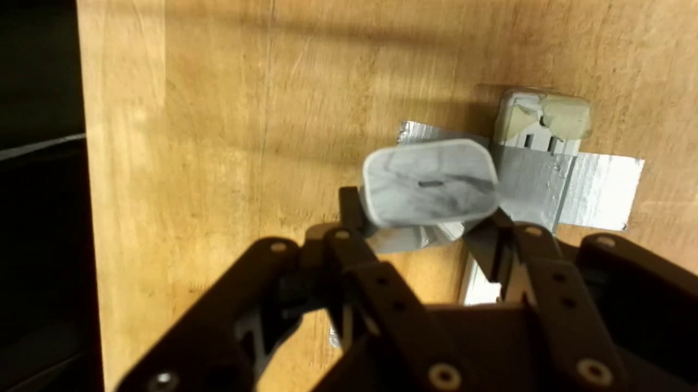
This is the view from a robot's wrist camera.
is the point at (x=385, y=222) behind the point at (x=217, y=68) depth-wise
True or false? False.
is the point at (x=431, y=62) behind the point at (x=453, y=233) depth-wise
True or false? True.
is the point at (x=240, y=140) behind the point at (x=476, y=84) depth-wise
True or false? True.
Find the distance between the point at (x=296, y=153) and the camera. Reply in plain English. I'd say 291 mm.
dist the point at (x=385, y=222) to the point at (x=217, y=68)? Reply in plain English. The distance is about 212 mm.
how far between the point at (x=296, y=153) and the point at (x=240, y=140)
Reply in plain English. It comes to 44 mm.
